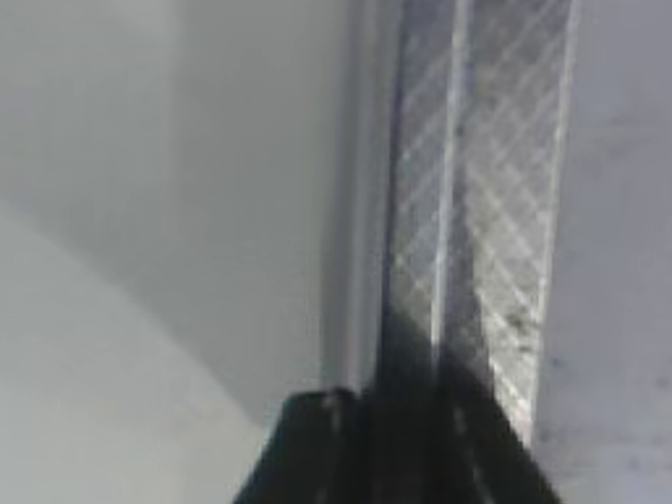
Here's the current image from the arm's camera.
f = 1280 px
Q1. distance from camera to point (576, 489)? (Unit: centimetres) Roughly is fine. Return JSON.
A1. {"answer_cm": 15}

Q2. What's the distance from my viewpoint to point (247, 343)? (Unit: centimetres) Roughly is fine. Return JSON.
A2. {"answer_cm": 14}

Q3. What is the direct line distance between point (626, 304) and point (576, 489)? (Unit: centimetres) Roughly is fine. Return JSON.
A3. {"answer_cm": 2}

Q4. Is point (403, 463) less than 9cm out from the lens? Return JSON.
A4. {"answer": false}

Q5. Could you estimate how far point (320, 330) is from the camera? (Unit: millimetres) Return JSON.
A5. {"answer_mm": 139}

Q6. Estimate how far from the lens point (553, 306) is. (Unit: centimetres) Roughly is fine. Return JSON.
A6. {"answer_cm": 14}

